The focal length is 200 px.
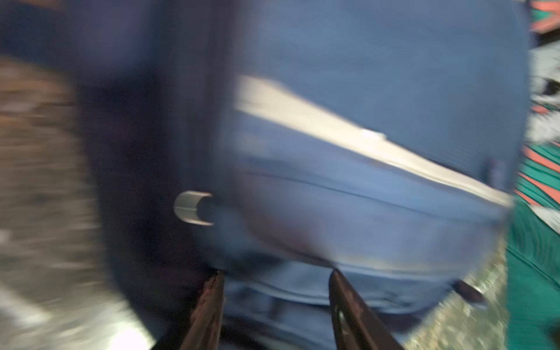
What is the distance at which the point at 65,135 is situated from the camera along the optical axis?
9.4 cm

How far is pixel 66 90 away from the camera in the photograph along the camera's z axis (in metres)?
0.085

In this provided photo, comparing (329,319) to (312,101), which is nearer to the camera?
(312,101)

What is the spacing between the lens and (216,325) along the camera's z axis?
9.5cm

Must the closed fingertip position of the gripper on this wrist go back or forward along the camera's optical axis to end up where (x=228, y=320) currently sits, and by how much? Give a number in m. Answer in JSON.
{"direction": "back", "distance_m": 0.025}

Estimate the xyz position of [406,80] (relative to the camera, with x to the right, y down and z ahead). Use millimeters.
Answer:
(61, -39, 91)

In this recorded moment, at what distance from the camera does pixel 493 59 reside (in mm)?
109

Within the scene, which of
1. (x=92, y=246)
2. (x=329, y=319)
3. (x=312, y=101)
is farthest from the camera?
(x=329, y=319)

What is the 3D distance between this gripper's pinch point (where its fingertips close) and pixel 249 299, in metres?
0.027

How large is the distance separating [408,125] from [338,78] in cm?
4.8

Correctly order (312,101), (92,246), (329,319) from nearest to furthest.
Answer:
(312,101), (92,246), (329,319)

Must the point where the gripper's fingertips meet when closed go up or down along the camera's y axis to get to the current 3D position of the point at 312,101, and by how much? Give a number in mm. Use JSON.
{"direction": "up", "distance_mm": 75}

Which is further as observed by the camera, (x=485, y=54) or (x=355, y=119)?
(x=485, y=54)

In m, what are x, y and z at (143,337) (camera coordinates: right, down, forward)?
(-0.072, 0.086, 0.108)

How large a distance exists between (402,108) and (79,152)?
0.514ft

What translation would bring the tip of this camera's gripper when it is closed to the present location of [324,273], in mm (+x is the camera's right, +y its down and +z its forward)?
(28, 6, 18)

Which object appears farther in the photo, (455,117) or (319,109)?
(455,117)

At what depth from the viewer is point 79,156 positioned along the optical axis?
0.095 m

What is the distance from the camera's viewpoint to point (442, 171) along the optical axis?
114 mm

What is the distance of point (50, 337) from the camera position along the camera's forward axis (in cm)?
9.1

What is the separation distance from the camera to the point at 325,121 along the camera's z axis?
7.9cm

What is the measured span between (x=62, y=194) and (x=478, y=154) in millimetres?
233

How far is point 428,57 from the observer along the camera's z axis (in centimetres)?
9.3

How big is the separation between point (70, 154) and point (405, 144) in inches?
6.48

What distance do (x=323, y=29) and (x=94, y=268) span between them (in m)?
0.146

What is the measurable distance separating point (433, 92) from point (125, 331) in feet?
0.652

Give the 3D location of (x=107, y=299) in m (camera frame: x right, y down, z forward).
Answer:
(-0.087, 0.063, 0.101)
